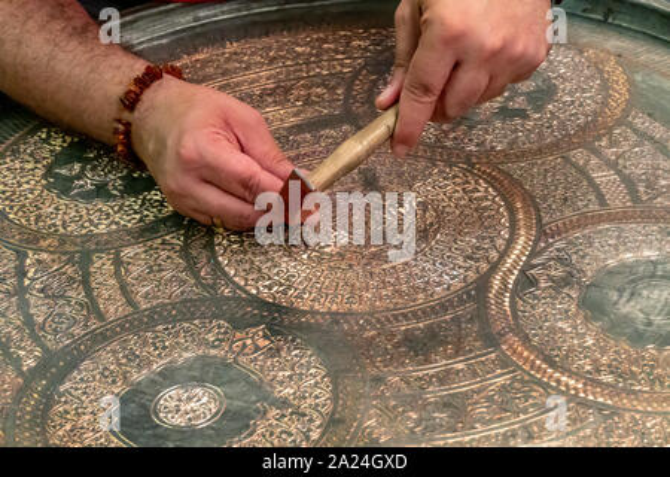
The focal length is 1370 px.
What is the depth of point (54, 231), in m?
0.925
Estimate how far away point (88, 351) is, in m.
0.832
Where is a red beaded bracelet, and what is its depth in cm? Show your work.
Pixel: (131, 106)
Edge pixels: (119, 157), (155, 66)
Apparent size = √((155 - 119)² + (157 - 66)²) = 98 px
True size ≈ 7.0 cm
Depth = focal length × true size / apparent size = 1370 × 7.0 / 98 = 97.9 cm
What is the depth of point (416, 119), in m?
0.879
